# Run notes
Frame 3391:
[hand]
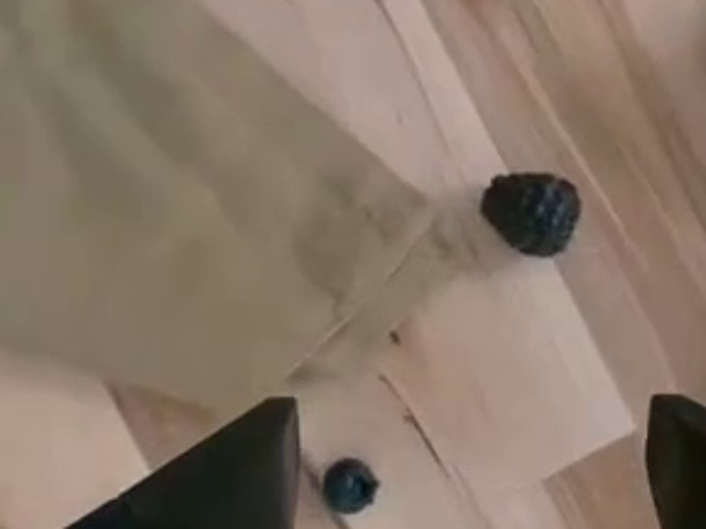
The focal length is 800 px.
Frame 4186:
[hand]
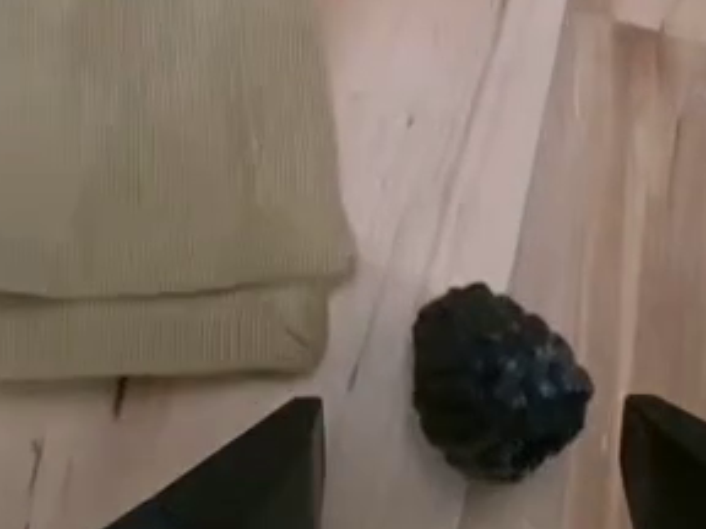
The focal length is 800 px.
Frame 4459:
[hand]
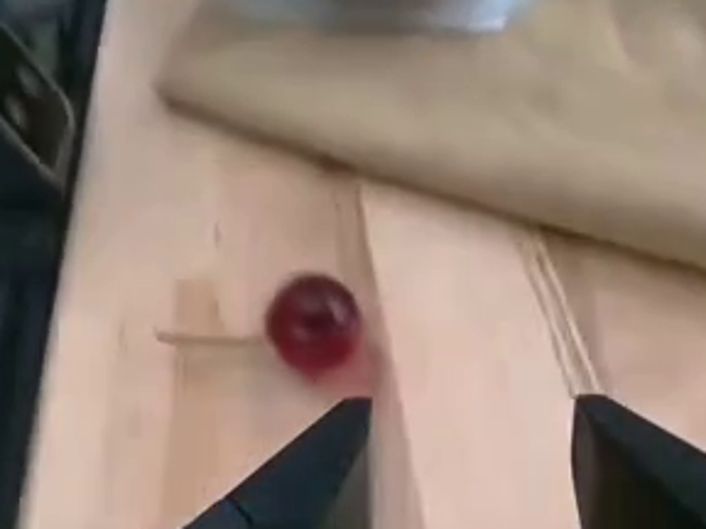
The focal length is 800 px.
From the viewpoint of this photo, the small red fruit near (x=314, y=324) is 18 cm away.
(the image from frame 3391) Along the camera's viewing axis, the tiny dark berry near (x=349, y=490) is 22 cm out.
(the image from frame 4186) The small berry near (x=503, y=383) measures 3 cm across.
